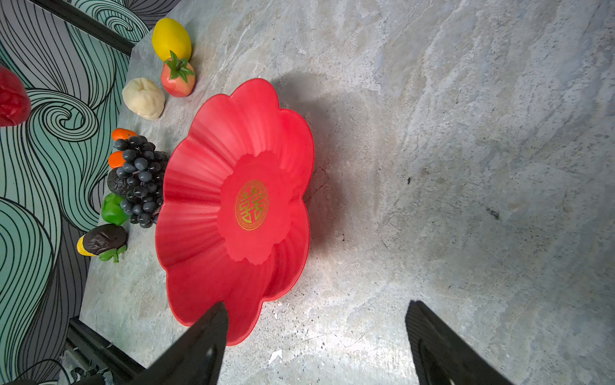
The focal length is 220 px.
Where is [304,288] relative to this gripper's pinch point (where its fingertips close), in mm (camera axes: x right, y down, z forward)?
(-9, 41, 121)

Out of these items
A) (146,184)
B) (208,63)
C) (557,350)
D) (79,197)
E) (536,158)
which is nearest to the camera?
(557,350)

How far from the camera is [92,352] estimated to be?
414 mm

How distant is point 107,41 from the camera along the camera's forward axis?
2.122ft

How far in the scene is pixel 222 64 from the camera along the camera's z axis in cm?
38.2

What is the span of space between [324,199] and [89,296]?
0.64m

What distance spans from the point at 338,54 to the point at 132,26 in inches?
29.16

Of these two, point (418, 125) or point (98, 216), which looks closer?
point (418, 125)

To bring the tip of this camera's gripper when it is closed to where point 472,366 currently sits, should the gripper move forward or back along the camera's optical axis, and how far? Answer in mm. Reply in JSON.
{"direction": "back", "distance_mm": 36}

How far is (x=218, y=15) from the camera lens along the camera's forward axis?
42.2cm

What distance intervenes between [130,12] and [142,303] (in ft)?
2.31

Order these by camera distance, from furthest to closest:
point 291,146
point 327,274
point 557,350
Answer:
point 291,146 > point 327,274 > point 557,350

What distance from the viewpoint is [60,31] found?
1.883ft

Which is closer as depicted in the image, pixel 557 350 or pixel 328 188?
pixel 557 350

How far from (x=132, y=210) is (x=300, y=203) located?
36.5 centimetres

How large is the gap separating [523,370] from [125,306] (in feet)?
1.85

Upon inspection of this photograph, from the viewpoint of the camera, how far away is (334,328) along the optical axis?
0.20 m

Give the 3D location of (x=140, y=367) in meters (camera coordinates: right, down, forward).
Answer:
(-0.274, 0.261, 0.342)

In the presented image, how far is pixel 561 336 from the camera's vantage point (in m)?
0.13

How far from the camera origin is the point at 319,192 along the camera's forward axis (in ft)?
0.74

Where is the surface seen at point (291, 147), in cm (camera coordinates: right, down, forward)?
(-2.3, -4.2, 23.0)

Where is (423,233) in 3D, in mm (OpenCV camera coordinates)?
(88, 32, 172)

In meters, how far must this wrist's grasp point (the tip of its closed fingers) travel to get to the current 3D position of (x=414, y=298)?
0.11

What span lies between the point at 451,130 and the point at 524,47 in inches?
3.02

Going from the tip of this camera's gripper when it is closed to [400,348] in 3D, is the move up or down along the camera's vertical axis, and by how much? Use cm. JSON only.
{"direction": "down", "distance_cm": 6.3}

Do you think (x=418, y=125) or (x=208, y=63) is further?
(x=208, y=63)

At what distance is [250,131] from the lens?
10.91 inches
